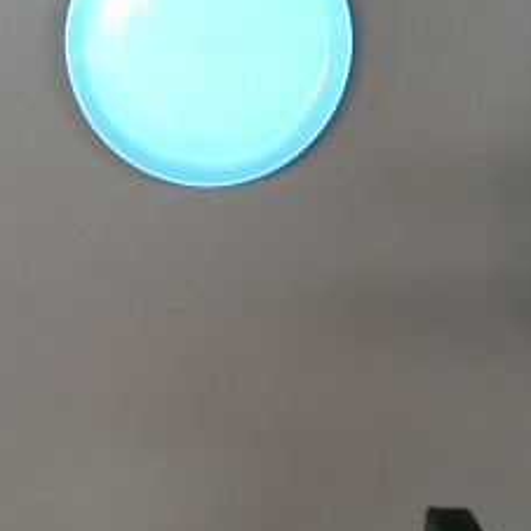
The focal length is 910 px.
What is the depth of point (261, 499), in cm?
65.7
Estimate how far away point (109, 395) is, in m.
0.65
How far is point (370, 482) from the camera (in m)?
0.65
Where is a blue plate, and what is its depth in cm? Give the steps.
Pixel: (207, 41)
Endpoints: (66, 42), (351, 42)
Apparent span = 351 − 66 = 285 px
True span ≈ 18.4 cm
Distance = focal length × true span ÷ apparent span = 910 × 18.4 ÷ 285 = 58.8 cm
